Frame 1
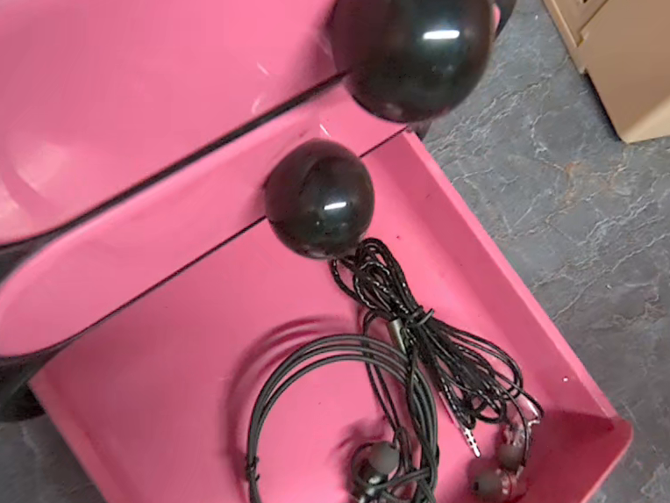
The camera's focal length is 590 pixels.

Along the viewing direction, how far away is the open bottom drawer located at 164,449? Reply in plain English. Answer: Roughly 20.2 cm.
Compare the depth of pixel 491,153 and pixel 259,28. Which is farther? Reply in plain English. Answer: pixel 491,153
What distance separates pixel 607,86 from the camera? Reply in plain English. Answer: I'd estimate 36.4 cm.
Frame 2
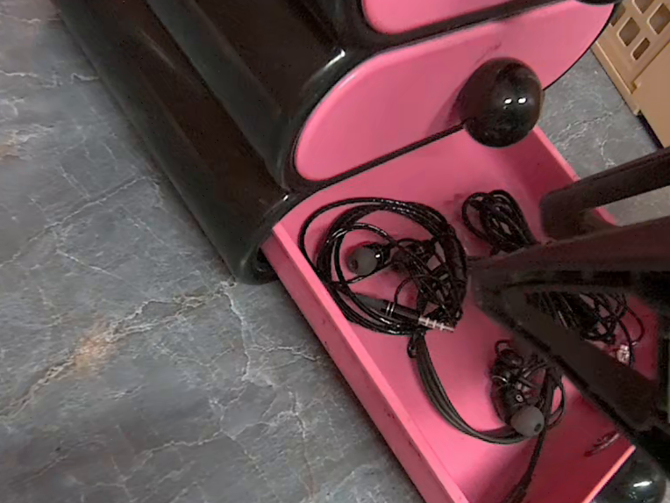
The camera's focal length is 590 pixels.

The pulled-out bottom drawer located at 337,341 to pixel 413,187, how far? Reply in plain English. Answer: 11.3 cm or so.
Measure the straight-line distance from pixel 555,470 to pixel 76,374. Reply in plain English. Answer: About 20.2 cm, straight-line.
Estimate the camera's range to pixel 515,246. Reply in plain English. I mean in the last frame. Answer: I'd say 30.2 cm.
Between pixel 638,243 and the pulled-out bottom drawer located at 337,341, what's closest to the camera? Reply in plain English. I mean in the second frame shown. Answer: The closer one is pixel 638,243.
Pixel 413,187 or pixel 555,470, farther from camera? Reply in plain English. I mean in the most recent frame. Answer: pixel 413,187
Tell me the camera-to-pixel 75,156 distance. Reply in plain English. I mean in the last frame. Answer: Approximately 27.3 cm.
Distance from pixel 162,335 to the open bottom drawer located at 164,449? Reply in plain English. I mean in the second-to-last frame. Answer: It's about 3.9 cm.
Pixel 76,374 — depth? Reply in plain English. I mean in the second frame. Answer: Its depth is about 21.8 cm.
